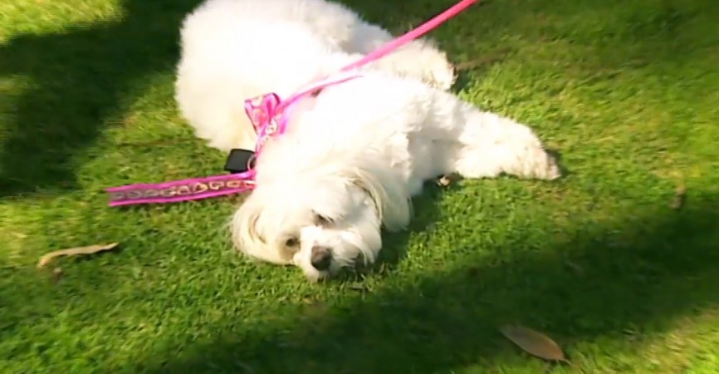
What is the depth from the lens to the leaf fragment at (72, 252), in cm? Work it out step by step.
Opposite edges: (37, 264), (119, 243)
Actual size across the view ≈ 25.9 cm
Apparent size = √((119 - 37)² + (264 - 243)²) = 85 px
Focal length ≈ 850 px
Distance from the camera = focal length × actual size / apparent size = 850 × 25.9 / 85 = 259.0 cm
